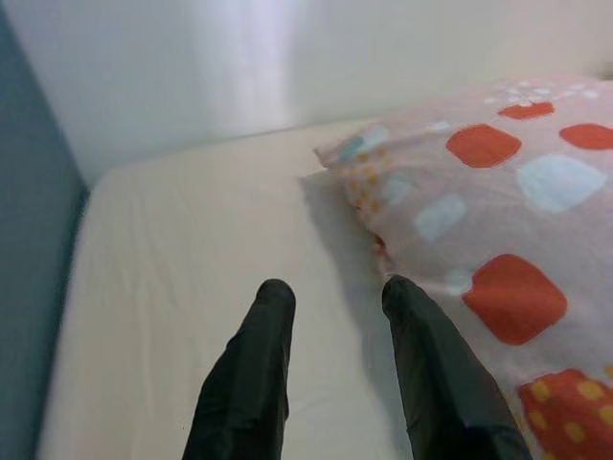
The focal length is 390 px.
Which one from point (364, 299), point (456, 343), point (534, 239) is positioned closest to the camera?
point (456, 343)

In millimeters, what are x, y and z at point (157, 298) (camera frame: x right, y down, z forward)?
(-164, 77, 425)

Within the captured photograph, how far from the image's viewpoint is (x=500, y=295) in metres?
0.299

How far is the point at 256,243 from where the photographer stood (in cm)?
49.4

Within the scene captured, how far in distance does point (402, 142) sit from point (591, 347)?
287 mm

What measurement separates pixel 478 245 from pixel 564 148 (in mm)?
134

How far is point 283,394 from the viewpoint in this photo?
7.4 cm

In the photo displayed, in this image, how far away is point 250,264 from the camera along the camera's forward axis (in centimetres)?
46.2

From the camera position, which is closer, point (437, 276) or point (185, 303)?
point (437, 276)

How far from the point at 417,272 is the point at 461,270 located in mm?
46

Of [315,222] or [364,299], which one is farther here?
[315,222]

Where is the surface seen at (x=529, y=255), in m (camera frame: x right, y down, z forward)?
(0.172, 0.022, 0.305)

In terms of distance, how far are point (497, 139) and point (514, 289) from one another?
0.175 metres

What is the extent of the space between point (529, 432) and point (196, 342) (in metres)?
0.280

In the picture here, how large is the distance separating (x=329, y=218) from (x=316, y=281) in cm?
11.8

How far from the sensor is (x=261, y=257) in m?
0.472

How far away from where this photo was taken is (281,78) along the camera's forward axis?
2.393ft

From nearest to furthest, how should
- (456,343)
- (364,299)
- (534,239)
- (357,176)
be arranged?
1. (456,343)
2. (534,239)
3. (364,299)
4. (357,176)

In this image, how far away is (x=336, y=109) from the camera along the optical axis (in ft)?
2.627

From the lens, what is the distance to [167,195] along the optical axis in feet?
1.962

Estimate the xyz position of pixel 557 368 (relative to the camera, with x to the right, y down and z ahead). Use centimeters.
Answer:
(16.3, 9.2, 25.5)

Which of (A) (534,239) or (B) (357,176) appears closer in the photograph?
(A) (534,239)

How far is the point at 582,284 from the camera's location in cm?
27.5
